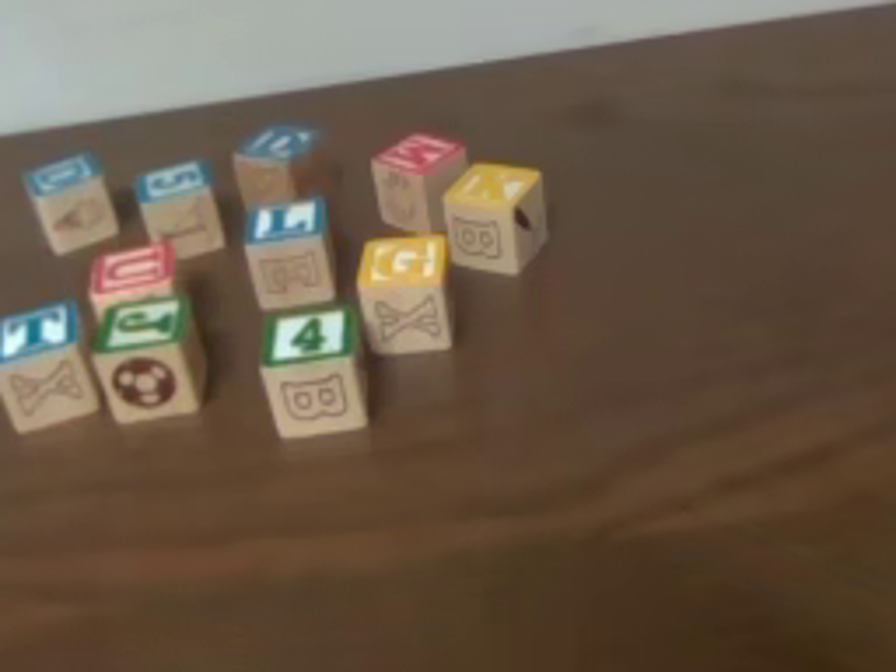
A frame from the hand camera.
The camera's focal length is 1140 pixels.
A hand reaching in from which edge of the photo is less likely to knock the cube @ column 309, row 365, left or right?
right
Would shoving the cube @ column 309, row 365 leftward bring it closer to the middle of the picture?
no
